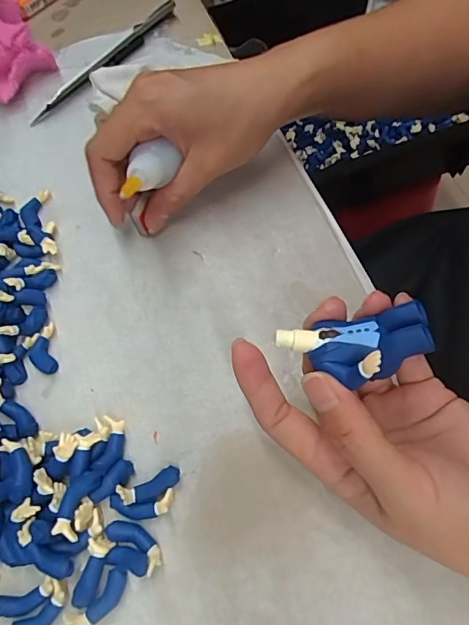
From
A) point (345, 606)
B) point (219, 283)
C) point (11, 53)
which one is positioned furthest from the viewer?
point (11, 53)

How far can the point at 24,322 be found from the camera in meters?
0.26

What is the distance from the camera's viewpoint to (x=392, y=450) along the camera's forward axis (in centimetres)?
16.3

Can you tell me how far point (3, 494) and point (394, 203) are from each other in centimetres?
53.9

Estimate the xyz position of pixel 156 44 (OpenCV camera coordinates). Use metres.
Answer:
(-0.056, -0.196, 0.353)

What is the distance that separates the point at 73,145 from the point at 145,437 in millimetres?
205

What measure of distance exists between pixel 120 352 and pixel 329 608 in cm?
15.7

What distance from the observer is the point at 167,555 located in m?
0.21

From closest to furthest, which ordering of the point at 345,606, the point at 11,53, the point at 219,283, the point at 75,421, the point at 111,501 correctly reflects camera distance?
the point at 345,606, the point at 111,501, the point at 75,421, the point at 219,283, the point at 11,53

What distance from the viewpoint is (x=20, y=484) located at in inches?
8.11

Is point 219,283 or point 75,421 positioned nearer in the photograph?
point 75,421

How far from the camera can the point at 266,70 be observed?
25.0 cm

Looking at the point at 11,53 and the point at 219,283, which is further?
the point at 11,53

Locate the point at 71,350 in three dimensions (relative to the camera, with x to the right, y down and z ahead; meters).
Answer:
(-0.088, 0.021, 0.257)

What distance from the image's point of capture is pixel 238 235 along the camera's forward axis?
278mm

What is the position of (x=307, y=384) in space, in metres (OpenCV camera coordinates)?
(0.028, 0.027, 0.176)

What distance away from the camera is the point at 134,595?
0.666 ft

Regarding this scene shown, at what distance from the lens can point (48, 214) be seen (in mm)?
298

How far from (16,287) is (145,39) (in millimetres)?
213

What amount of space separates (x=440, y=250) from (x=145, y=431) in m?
0.25

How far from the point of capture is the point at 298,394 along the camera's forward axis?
23.6cm

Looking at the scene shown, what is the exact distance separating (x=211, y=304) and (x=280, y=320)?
3.9 cm
